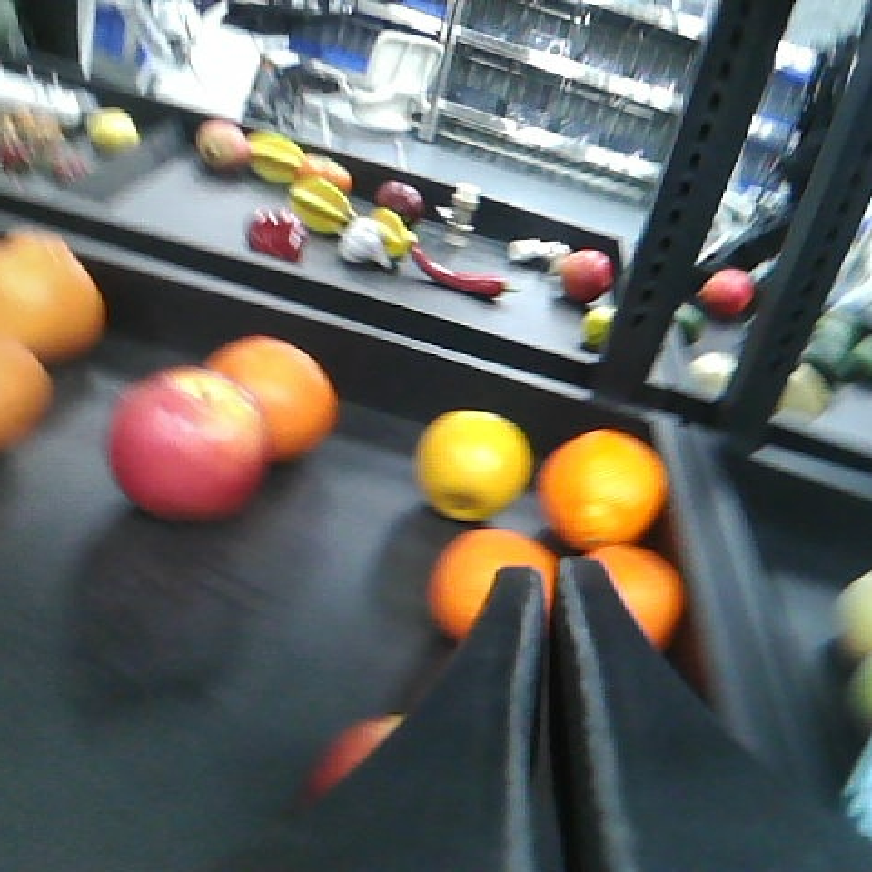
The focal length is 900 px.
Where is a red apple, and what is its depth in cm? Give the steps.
Location: (189, 445)
Edge pixels: (189, 366), (189, 518)
Size in pixels = 518 - 366 = 152 px
Actual size ~ 10.1 cm
Distance = focal length * actual size / size in pixels = 900 * 10.1 / 152 = 59.8 cm
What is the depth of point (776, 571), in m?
0.79
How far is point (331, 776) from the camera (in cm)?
35.7
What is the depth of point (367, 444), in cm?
76.9
